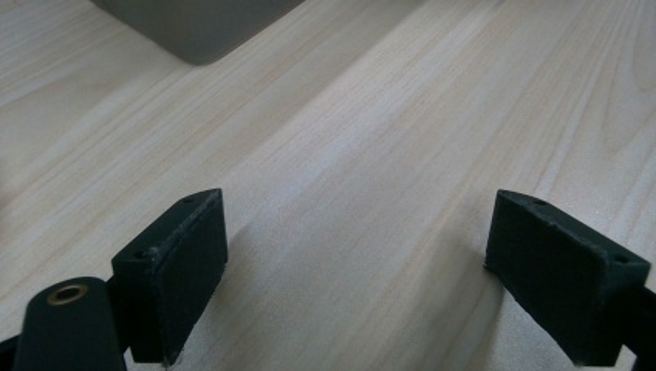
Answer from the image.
**Ranking pixel column 186, row 124 and pixel column 464, row 27 by distance from the camera, which comes out farther? Reply in plain English.**
Looking at pixel column 186, row 124 and pixel column 464, row 27, the one further back is pixel column 464, row 27.

**Which is closer to the camera if you compare pixel column 559, row 39 and pixel column 273, row 347? Reply in plain English.**
When pixel column 559, row 39 and pixel column 273, row 347 are compared by distance to the camera, the closer is pixel column 273, row 347.

**What is the depth value of pixel column 126, row 231? Reply in plain English.**
Pixel column 126, row 231 has a depth from the camera of 108 mm.

**Camera distance of pixel column 382, row 48? Reply in plain English.**
The scene depth at pixel column 382, row 48 is 149 mm.

